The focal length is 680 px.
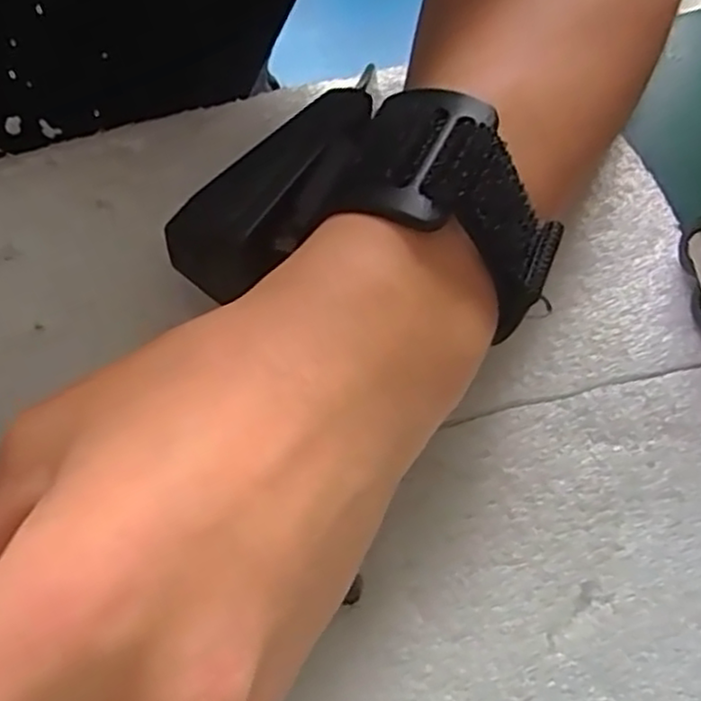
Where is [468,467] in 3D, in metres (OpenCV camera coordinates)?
(0.032, 0.033, 0.190)

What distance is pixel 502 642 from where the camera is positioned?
0.563 feet

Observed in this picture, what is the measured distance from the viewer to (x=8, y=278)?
0.689ft

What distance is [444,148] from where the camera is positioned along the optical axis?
0.499ft

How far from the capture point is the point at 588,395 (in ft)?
0.66

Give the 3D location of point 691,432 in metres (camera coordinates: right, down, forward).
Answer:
(0.095, 0.024, 0.196)

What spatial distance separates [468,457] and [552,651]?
54mm

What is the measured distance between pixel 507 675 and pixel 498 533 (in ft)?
0.12

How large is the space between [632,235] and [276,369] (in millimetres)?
145

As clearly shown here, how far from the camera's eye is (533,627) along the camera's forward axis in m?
0.17

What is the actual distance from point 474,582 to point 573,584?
26mm

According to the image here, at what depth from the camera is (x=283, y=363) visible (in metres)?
0.13

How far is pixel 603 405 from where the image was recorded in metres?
0.20

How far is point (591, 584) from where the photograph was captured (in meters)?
0.18

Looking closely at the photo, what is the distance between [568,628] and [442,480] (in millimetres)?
49

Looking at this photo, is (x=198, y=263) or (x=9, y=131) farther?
(x=9, y=131)

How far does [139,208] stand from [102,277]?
26 mm

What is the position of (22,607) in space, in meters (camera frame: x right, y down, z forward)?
(-0.047, 0.037, 0.091)

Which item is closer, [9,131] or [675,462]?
[675,462]

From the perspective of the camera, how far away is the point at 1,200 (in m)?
0.22

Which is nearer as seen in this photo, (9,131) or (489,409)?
(489,409)
